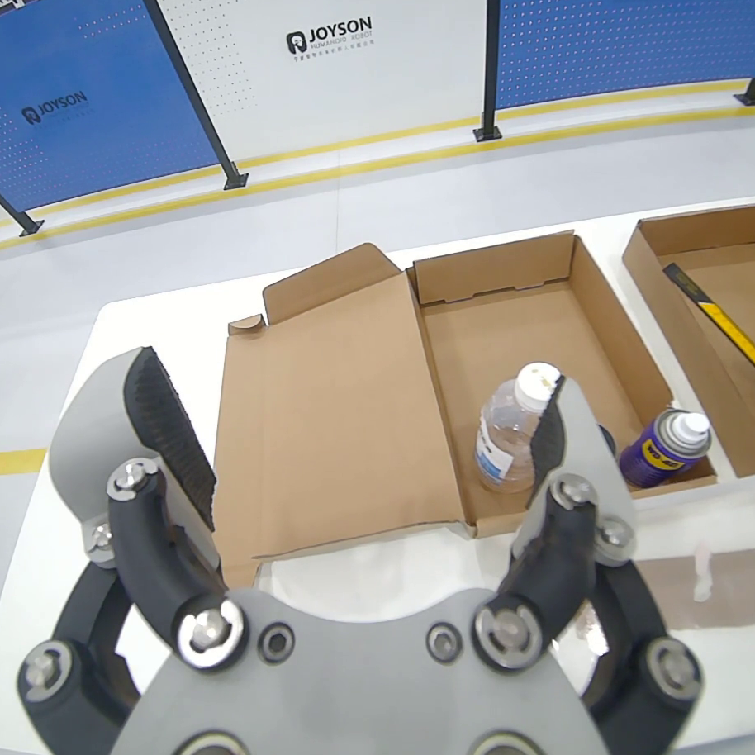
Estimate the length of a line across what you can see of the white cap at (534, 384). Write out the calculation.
True span: about 3.5 cm
Endpoints: (524, 410), (543, 362)
Span in pixels = sqrt((543 - 524)^2 + (410 - 362)^2) = 52 px
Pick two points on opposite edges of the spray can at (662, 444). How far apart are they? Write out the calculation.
True span: about 4.3 cm
Endpoints: (647, 427), (684, 469)
Span in pixels = sqrt((684 - 647)^2 + (469 - 427)^2) = 56 px
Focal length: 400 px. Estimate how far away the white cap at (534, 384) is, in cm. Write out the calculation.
Distance from the camera = focal length * true span / span in pixels = 400 * 3.5 / 52 = 26.9 cm
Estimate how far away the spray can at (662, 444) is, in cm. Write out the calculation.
Distance from the camera = focal length * true span / span in pixels = 400 * 4.3 / 56 = 30.7 cm
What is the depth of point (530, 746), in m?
0.05
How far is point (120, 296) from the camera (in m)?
1.92
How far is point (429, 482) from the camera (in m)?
0.36
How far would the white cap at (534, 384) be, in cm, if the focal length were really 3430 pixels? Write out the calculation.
Distance from the camera = focal length * true span / span in pixels = 3430 * 3.5 / 52 = 230.9 cm
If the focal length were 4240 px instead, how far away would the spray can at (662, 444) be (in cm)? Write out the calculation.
Distance from the camera = focal length * true span / span in pixels = 4240 * 4.3 / 56 = 325.6 cm
